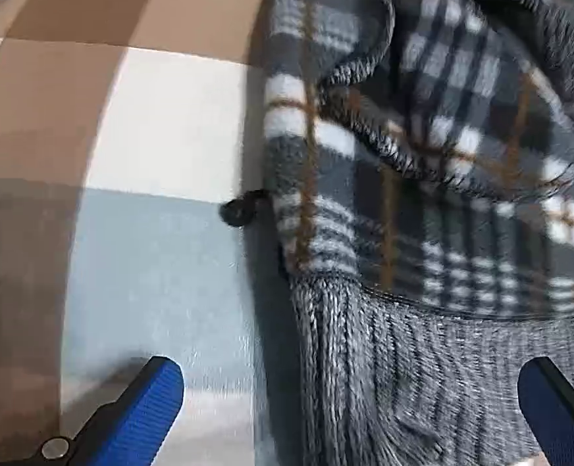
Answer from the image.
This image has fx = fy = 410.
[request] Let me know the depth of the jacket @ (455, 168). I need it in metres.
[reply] 0.127 m
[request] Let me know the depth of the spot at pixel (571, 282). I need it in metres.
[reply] 0.145 m
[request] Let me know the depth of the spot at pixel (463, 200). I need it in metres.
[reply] 0.141 m
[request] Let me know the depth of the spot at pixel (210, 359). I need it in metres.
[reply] 0.111 m
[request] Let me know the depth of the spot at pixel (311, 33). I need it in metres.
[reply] 0.137 m
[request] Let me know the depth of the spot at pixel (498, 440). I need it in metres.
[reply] 0.115 m
